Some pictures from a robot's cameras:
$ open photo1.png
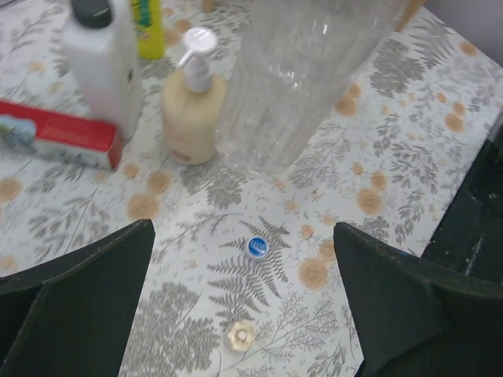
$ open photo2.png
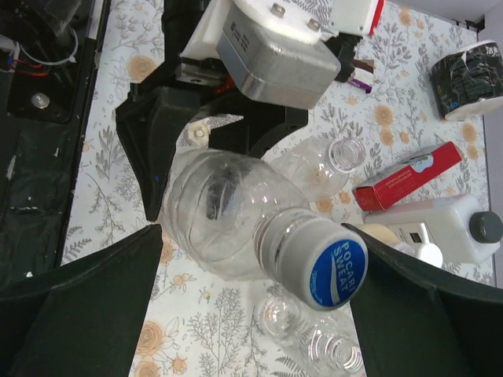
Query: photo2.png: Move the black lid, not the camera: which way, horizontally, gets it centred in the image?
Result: Left
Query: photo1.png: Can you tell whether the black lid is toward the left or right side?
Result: Left
